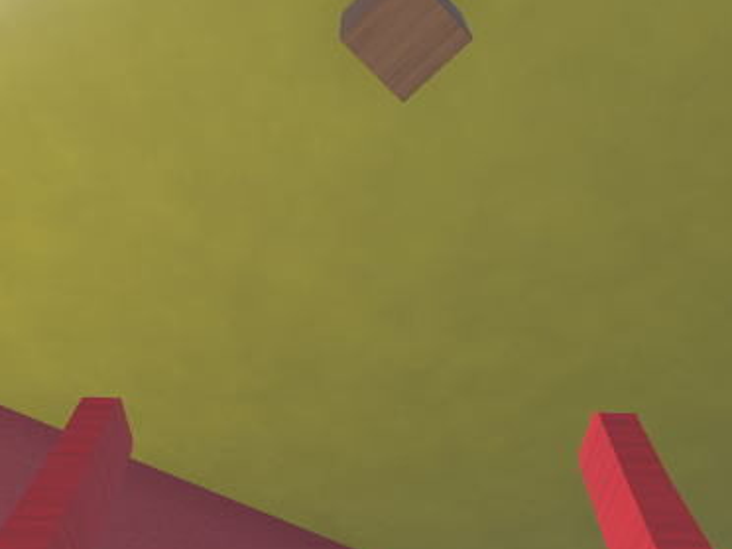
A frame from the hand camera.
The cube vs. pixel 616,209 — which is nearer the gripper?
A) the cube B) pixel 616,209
A)
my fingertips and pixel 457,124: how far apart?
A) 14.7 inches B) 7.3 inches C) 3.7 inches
A)
